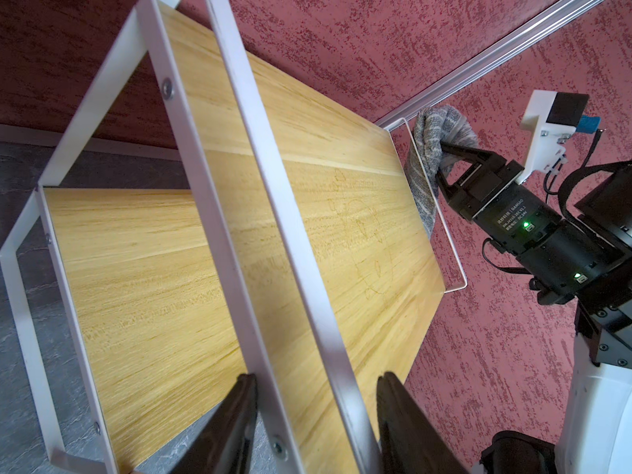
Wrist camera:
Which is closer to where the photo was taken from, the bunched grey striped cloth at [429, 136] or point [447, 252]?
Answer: The closer one is the bunched grey striped cloth at [429, 136].
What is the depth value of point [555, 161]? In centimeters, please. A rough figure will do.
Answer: Approximately 28 cm.
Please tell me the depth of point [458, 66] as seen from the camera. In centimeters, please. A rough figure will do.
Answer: About 59 cm from the camera.
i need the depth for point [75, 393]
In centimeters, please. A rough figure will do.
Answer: The camera is 29 cm from point [75, 393].
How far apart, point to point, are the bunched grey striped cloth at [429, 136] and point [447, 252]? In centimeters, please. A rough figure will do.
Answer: My estimate is 44 cm.
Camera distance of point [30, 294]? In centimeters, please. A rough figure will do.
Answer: 28 cm or so.
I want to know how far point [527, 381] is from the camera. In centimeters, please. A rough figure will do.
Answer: About 62 cm from the camera.
